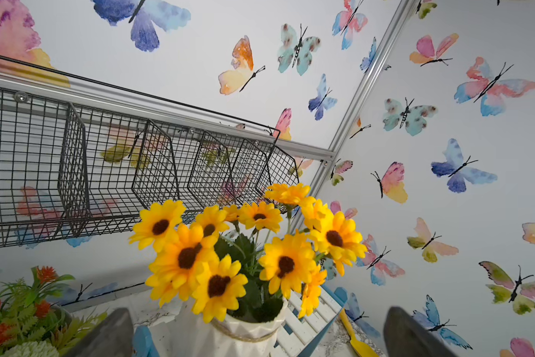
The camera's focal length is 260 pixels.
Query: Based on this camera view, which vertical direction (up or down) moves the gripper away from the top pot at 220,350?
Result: Up
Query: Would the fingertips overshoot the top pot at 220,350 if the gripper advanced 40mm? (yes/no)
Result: No
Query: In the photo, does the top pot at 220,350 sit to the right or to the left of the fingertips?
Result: Left
